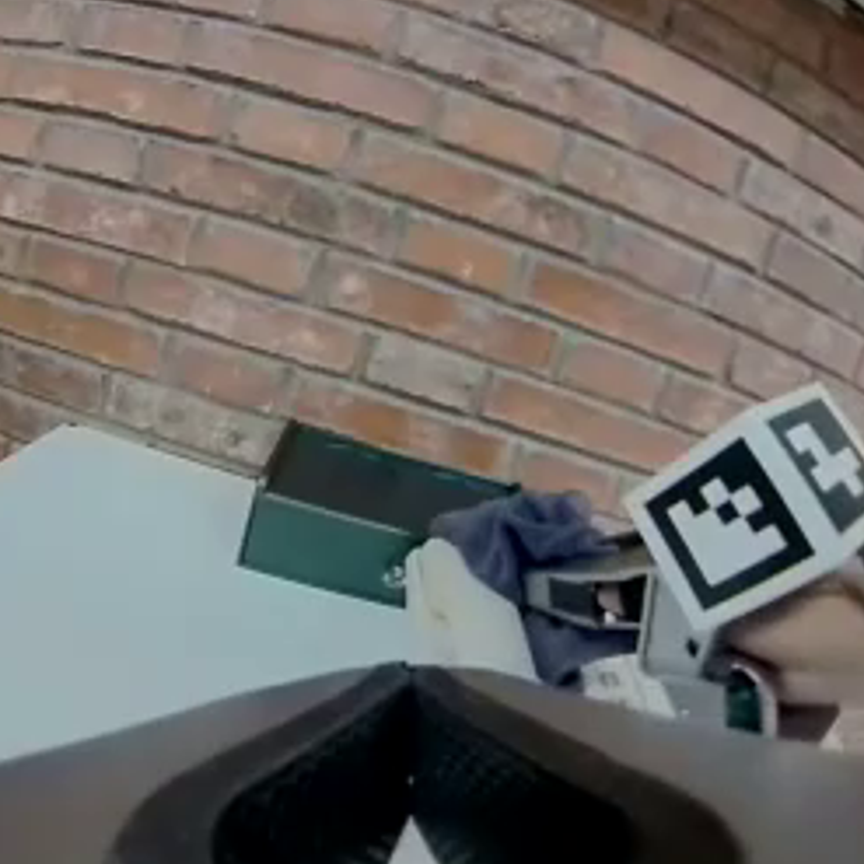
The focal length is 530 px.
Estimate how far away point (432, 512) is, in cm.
44.4
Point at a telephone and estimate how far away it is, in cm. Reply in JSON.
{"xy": [463, 603], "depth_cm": 30.8}
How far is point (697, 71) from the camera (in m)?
0.429
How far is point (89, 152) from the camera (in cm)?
43.9
